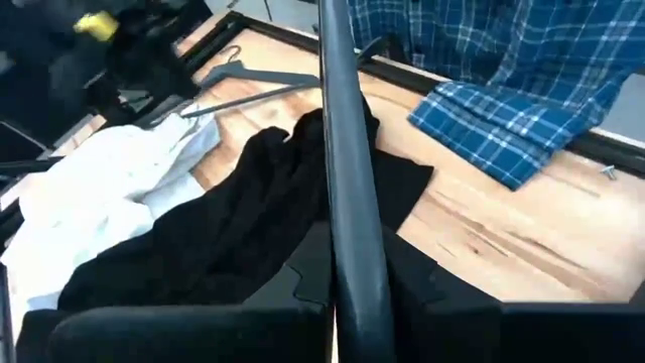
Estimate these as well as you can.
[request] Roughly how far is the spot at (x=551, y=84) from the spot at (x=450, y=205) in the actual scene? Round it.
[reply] 0.25m.
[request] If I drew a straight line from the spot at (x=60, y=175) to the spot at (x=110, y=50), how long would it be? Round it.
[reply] 0.39m.
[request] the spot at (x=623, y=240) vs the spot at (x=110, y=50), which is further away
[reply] The spot at (x=110, y=50).
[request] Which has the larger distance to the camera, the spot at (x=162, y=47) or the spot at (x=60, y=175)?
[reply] The spot at (x=60, y=175).
